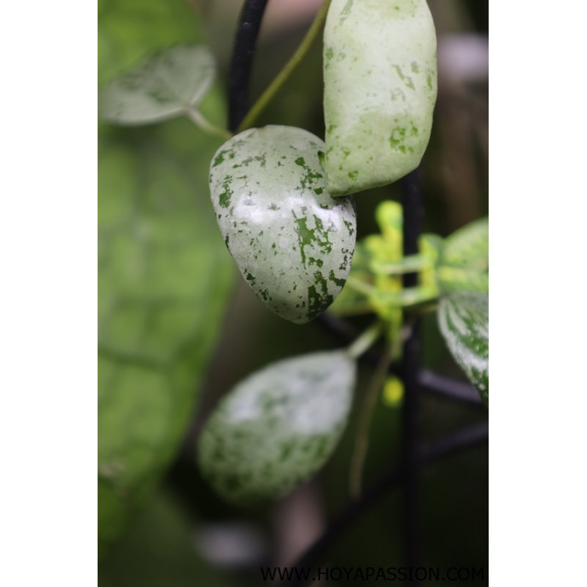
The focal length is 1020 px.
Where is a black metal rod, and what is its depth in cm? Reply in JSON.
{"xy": [412, 378], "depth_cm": 28.9}
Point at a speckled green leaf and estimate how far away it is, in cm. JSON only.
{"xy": [283, 220], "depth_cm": 21.2}
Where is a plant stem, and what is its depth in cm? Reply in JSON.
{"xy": [366, 424], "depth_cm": 32.3}
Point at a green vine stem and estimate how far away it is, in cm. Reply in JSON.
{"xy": [206, 124], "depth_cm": 27.0}
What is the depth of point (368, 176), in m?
0.21
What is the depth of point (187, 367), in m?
0.34
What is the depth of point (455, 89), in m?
0.35
